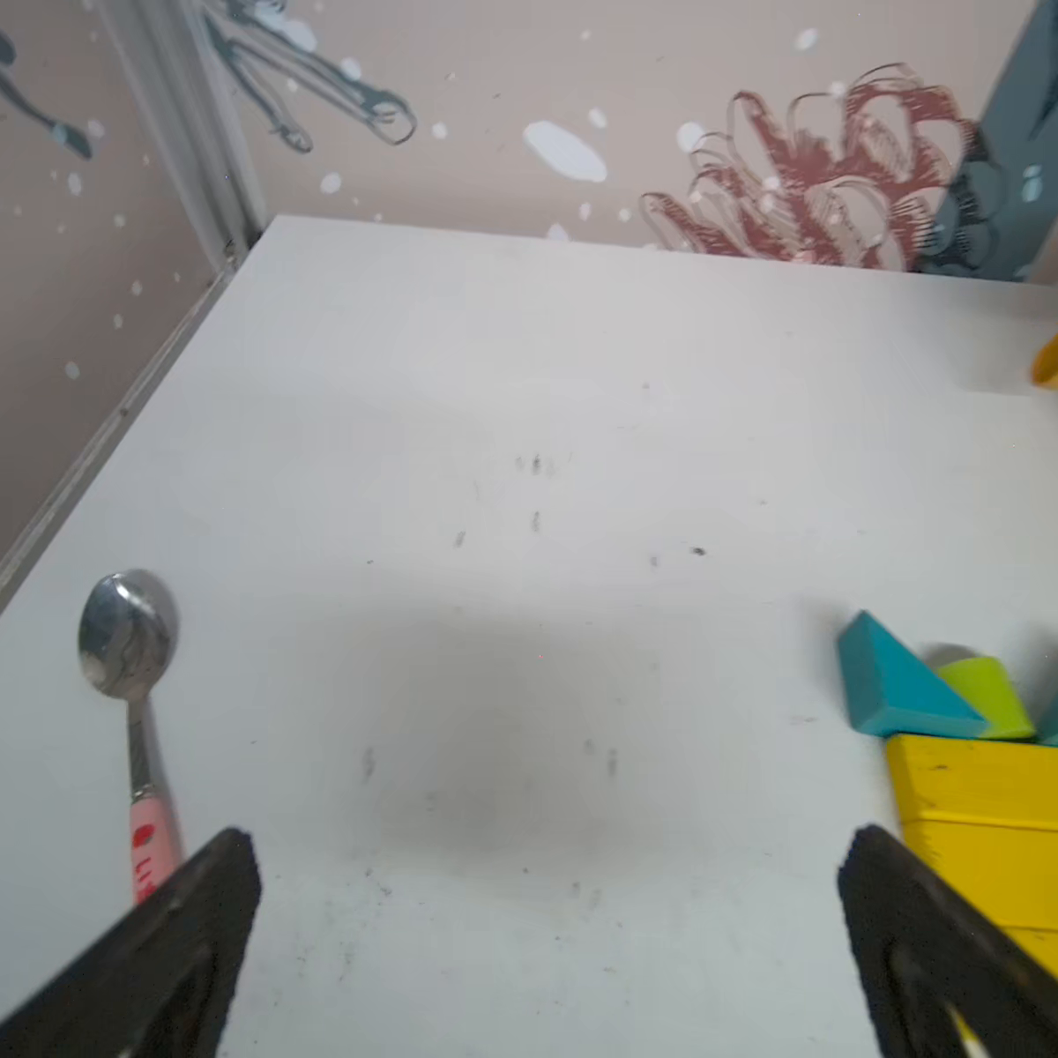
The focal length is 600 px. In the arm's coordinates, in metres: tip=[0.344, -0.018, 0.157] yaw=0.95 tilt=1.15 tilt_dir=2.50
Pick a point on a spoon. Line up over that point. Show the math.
Spoon: pixel (128, 631)
Spot straight below the gripper: (533, 947)
Gap right in the picture ~ -0.172 m
Gap up in the picture ~ 0.102 m
Picture right, in the arm's axes = (cos(yaw), sin(yaw)) = (cos(0.95), sin(0.95)) = (0.582, 0.813)
Picture up, in the arm's axes = (-sin(yaw), cos(yaw)) = (-0.813, 0.582)
Move = gap right * picture right + gap up * picture up = -0.172 * (0.582, 0.813) + 0.102 * (-0.813, 0.582) = (-0.183, -0.080) m
Goal = tip + move = (0.344, -0.018) + (-0.183, -0.080) = (0.161, -0.098) m
Length of the move = sqrt((-0.183)**2 + (-0.080)**2) = 0.200 m
Lined up to begin with (within 0.02 m)? 0.200 >= 0.02, so no
